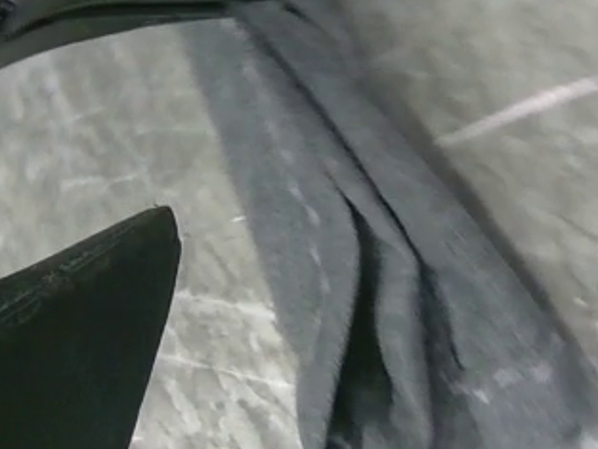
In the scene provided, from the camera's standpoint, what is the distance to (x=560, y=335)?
0.250 m

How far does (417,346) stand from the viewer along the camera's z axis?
26.0 centimetres

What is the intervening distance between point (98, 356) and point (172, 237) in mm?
39

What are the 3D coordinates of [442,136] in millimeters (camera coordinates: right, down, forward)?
(51, -31, 261)

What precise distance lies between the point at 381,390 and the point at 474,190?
0.077m

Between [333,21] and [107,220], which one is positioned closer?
[333,21]

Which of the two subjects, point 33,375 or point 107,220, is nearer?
point 33,375

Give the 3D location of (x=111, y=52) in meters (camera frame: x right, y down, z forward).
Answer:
(-0.080, -0.075, 0.333)

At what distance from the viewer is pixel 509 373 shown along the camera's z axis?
247 millimetres

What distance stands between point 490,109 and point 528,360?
0.276 ft

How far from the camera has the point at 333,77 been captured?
0.254 meters

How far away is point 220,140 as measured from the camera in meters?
0.289

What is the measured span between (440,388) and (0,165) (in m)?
0.238

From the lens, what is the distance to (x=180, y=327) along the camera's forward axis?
0.339 meters

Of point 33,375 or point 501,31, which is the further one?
point 501,31

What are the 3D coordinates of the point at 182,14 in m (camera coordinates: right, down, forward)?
(-0.033, -0.060, 0.215)

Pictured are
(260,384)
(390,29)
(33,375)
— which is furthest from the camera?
(260,384)

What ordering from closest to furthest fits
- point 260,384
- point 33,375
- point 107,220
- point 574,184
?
point 33,375 → point 574,184 → point 260,384 → point 107,220

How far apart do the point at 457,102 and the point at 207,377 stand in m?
0.162

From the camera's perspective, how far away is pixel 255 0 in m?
0.229

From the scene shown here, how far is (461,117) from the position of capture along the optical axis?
25.6cm

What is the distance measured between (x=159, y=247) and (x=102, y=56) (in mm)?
212

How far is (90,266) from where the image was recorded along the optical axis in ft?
0.392
